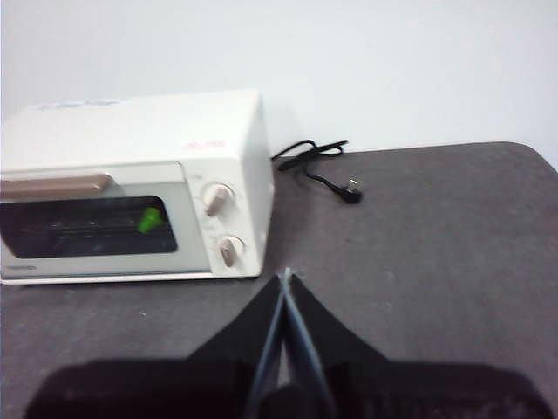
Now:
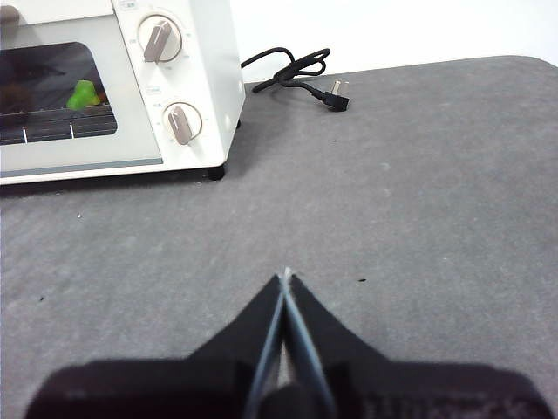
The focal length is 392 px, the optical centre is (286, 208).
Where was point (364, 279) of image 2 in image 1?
hidden
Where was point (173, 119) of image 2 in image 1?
[224, 251]
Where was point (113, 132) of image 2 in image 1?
[175, 251]
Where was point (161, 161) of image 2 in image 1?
[210, 271]
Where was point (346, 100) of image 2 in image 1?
[359, 196]
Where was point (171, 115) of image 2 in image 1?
[222, 248]
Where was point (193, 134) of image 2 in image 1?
[238, 257]
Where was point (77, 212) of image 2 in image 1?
[143, 309]
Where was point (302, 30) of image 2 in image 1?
[323, 118]
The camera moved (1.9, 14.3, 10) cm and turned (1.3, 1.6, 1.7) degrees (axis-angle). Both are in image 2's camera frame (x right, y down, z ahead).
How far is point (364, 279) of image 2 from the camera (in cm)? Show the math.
Match in image 1: hidden, so can't triangulate
Depth ~ 28.8 cm
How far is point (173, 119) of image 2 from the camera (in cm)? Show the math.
Match in image 1: (224, 251)
Lens distortion: small
Without the rotation = (224, 251) rotated by (-1.3, -1.6, -1.7) degrees = (214, 262)
Shift in y = 262 - 119 = 143 px
Pixels from centre = 262 - 208 = 54 px
Depth = (focal length * move down - pixels from centre * move ahead) / shift = (392 * 14.3 - 54 * 10) / 143 = (5605.6 - 540) / 143 = 5065.6 / 143 = 35.4 cm
